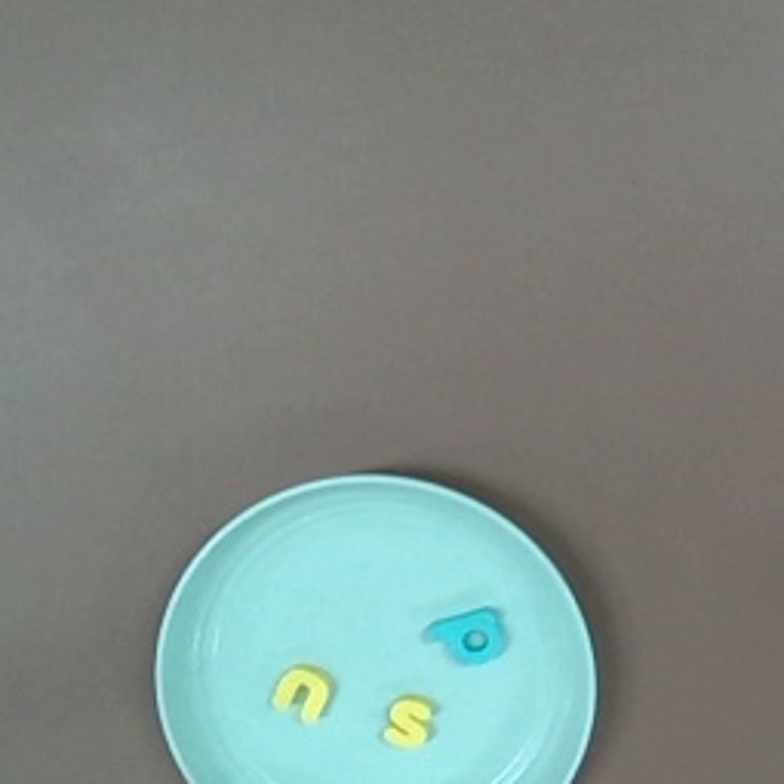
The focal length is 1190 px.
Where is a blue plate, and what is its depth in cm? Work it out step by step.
Position in the image: (373, 671)
Endpoints: (158, 679), (594, 679)
Size in pixels = 594 - 158 = 436 px
Real size ≈ 19.7 cm
Distance = focal length * real size / size in pixels = 1190 * 19.7 / 436 = 53.8 cm
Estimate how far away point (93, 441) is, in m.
0.53
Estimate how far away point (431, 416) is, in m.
0.53
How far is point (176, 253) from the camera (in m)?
0.51
